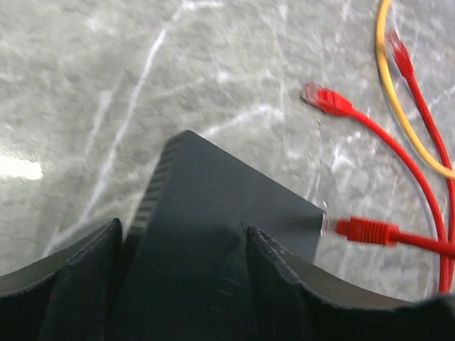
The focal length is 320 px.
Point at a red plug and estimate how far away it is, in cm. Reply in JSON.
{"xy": [332, 103], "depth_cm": 22.3}
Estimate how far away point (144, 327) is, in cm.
14.7
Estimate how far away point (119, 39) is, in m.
0.16
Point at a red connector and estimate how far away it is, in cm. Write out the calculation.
Pixel: (402, 58)
Edge pixels: (390, 31), (409, 75)
Span in pixels = √((409 − 390)² + (75 − 31)²) = 48 px
Physical span ≈ 4.2 cm
Distance from the camera = focal length × physical span / span in pixels = 320 × 4.2 / 48 = 28.0 cm
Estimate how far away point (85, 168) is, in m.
0.15
